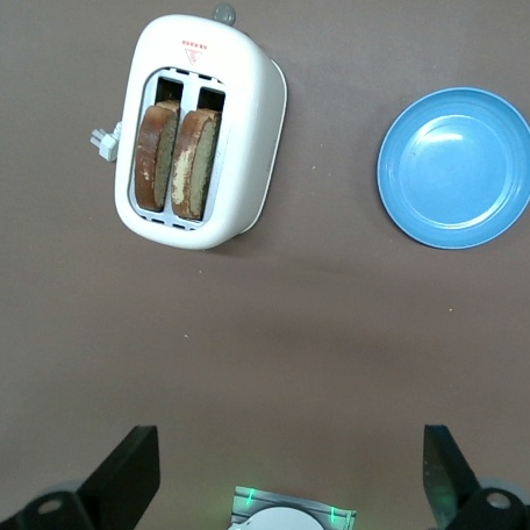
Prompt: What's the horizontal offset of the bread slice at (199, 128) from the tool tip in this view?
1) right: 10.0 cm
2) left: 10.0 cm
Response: 2)

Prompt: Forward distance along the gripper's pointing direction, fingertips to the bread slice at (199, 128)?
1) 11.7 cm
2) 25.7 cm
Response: 2)

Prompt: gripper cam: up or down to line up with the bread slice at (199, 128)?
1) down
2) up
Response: 2)

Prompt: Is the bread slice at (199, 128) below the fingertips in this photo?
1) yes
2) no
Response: 2)

